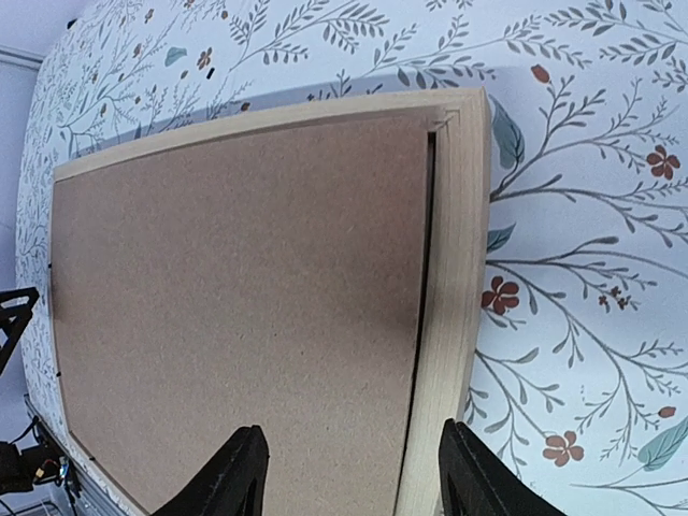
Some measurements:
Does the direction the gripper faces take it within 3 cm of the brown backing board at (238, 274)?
no
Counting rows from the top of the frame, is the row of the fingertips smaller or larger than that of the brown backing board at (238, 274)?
larger
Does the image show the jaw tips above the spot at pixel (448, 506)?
yes
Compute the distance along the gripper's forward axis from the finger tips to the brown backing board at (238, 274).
8.9 cm
